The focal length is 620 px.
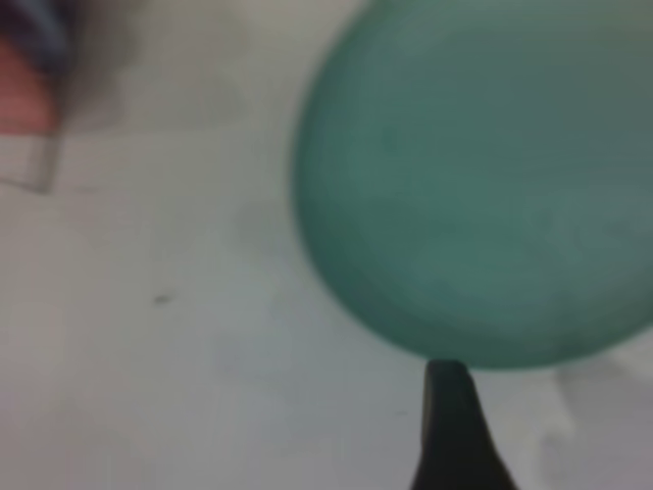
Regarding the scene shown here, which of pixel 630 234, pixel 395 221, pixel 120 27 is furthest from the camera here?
pixel 120 27

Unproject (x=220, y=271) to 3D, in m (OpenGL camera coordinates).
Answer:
(-0.056, -0.012, -0.345)

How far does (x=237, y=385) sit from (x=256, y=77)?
0.572 ft

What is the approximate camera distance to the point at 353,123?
32.1cm

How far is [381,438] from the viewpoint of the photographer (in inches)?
11.51

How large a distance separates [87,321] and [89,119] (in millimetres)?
131

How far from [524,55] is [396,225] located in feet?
0.32

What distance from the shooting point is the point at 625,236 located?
0.849ft

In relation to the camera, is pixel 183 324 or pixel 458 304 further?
pixel 183 324

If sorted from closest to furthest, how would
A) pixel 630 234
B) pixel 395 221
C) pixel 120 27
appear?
pixel 630 234, pixel 395 221, pixel 120 27

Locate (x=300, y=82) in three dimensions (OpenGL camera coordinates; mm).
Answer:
(-11, 93, -345)

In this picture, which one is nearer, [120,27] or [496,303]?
[496,303]

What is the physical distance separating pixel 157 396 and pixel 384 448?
0.13m

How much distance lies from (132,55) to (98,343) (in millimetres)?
183

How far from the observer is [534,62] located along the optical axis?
0.947 feet

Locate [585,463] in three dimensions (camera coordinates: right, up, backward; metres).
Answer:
(0.108, -0.087, -0.256)

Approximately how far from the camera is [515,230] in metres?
0.28

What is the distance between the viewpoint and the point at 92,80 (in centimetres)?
41.2

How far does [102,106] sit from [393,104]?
0.20 m

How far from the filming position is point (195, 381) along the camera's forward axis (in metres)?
0.34

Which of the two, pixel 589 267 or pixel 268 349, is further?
pixel 268 349

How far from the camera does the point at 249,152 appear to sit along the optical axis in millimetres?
352

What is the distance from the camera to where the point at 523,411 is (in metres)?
0.27
